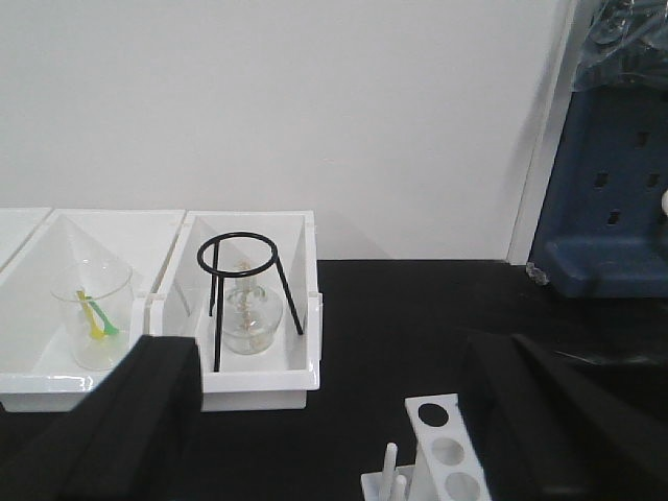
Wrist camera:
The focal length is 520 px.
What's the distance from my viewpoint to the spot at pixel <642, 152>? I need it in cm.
About 66.0 cm.
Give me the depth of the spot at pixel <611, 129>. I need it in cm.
About 64.2 cm.
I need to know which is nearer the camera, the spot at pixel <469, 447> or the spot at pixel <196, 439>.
The spot at pixel <469, 447>.
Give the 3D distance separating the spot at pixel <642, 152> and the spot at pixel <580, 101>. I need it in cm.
About 11.7 cm.
